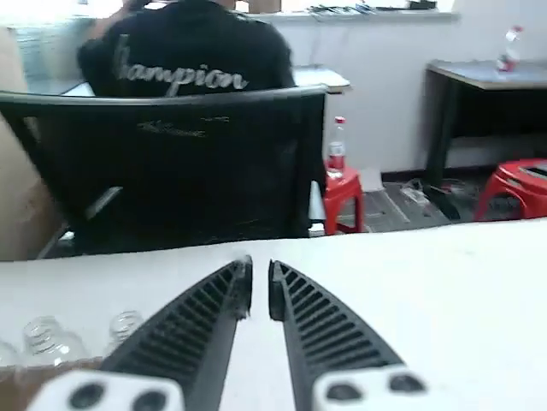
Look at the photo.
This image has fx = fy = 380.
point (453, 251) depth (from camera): 1.6 ft
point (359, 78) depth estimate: 6.7 ft
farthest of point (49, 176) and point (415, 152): point (415, 152)
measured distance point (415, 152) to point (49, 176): 6.8 ft
